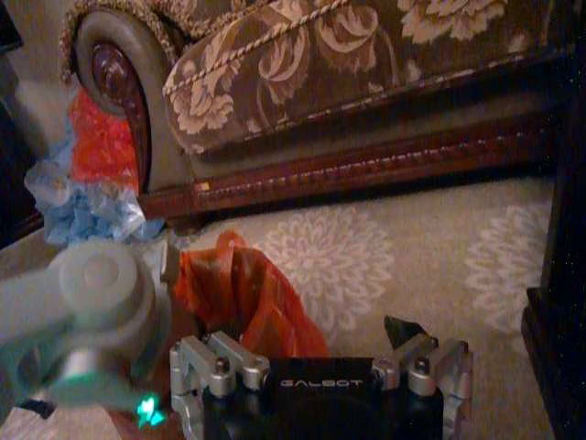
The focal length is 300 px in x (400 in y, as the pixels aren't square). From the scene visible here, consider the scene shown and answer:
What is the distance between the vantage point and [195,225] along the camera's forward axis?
1149 mm

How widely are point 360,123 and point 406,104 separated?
0.393ft

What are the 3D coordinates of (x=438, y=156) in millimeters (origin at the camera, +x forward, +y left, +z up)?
(761, -364, 134)

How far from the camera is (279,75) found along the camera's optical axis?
714mm

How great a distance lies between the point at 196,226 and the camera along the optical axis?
1153 mm

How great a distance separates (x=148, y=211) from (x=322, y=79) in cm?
78.1

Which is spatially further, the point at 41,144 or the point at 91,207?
the point at 41,144

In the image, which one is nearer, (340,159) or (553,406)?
(553,406)

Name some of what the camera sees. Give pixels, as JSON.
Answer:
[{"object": "bag", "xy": [243, 293]}]

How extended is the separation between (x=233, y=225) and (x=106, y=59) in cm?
54.6

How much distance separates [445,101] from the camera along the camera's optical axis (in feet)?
2.35

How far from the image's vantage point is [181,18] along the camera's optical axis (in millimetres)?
842

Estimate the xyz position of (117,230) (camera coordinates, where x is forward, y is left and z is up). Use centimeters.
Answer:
(125.1, 75.4, -1.4)

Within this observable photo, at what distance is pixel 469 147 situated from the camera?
28.96 inches

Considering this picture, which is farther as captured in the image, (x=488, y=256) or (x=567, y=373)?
(x=488, y=256)

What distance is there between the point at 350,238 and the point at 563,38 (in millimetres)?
537

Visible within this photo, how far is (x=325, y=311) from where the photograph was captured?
2.302 ft

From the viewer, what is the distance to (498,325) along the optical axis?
1.801 ft
